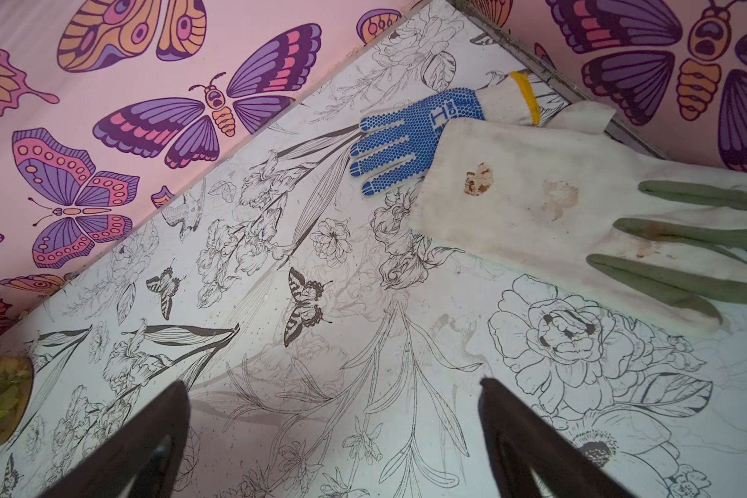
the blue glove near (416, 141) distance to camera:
14.4 inches
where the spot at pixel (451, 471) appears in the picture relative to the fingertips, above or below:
below
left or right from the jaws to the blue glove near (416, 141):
right
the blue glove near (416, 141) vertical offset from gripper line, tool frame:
0.6 inches up
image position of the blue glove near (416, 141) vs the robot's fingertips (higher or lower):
higher
